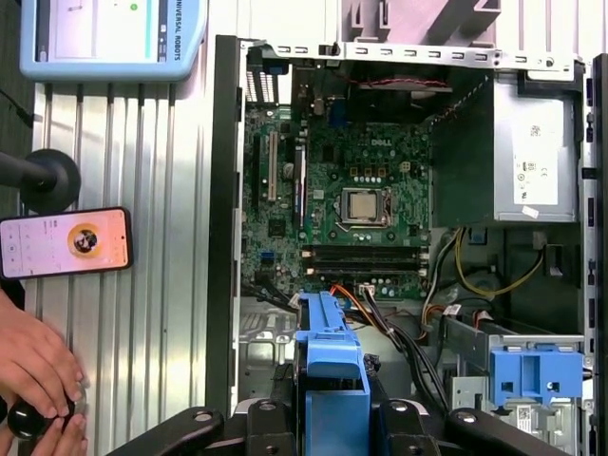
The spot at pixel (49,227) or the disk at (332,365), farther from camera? the spot at pixel (49,227)
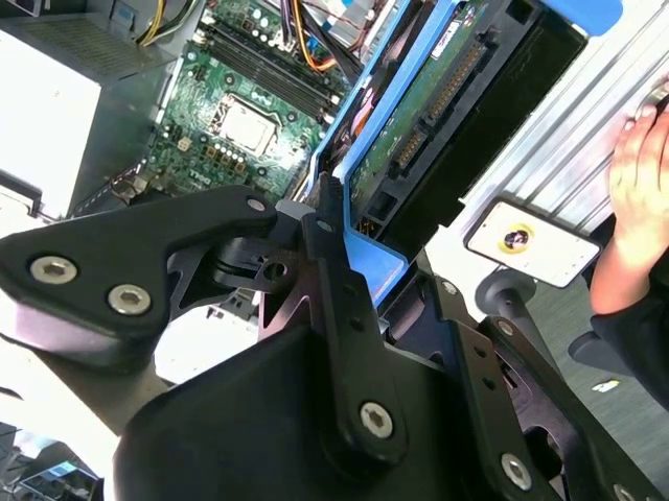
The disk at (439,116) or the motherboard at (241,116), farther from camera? the motherboard
